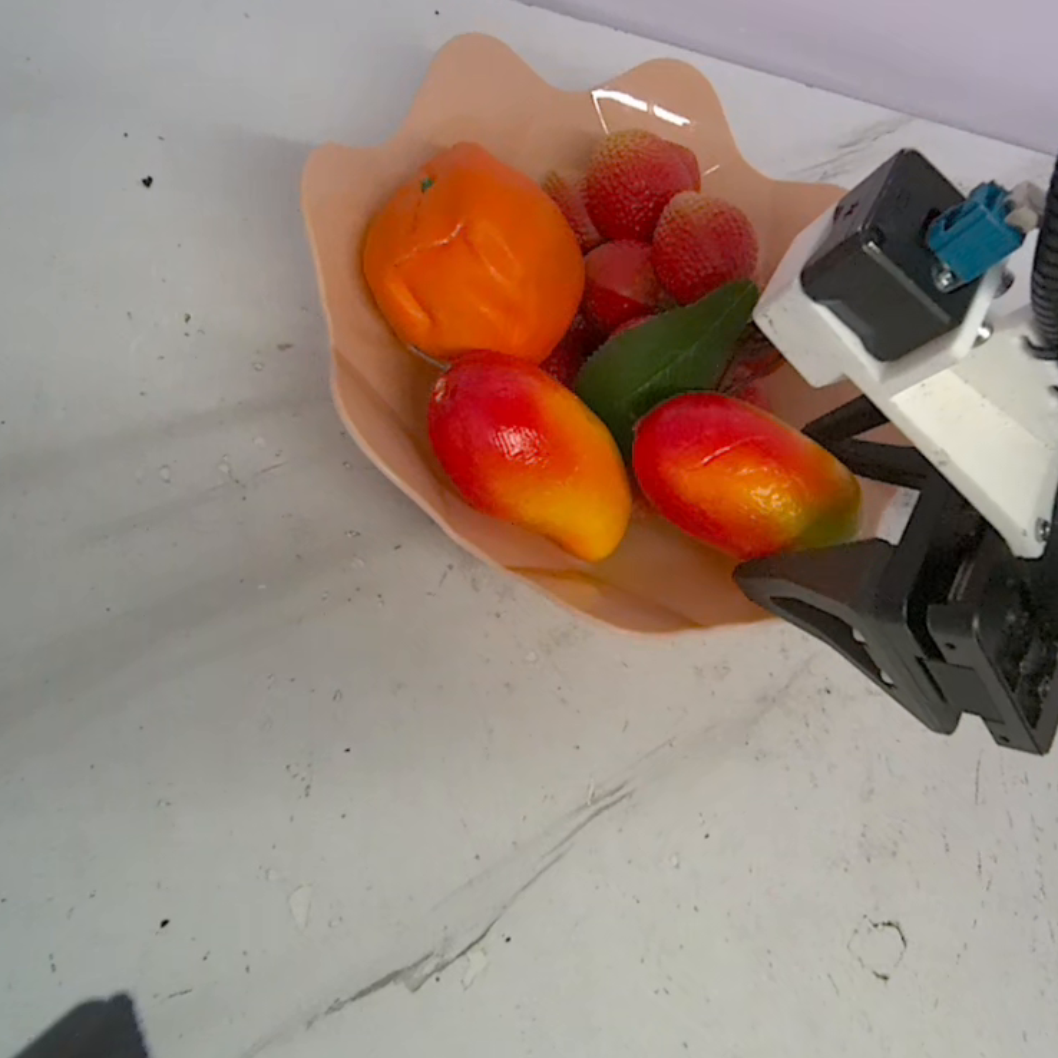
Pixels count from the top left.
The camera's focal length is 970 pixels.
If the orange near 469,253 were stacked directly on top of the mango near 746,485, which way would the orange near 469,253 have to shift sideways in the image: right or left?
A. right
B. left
A

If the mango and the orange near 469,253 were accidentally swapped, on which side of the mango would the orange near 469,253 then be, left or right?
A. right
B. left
A

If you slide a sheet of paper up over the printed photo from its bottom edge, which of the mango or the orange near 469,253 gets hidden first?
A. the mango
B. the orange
A

